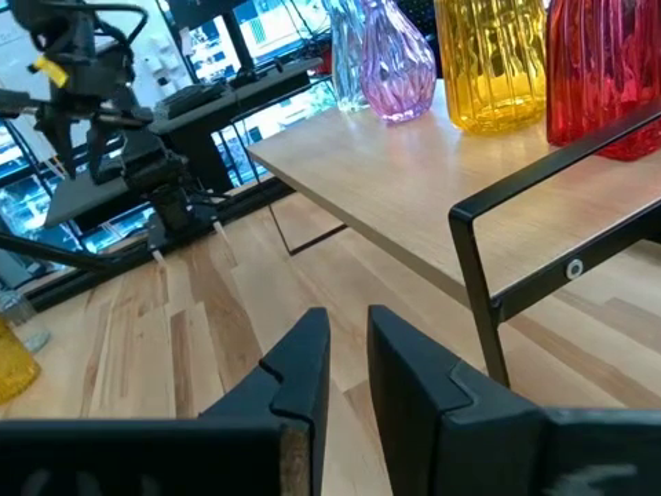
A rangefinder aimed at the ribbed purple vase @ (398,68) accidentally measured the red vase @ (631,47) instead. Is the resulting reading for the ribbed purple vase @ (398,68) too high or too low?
too low

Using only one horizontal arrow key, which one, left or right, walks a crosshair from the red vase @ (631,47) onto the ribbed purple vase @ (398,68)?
left

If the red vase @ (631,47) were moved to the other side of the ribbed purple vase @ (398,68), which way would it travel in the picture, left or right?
left

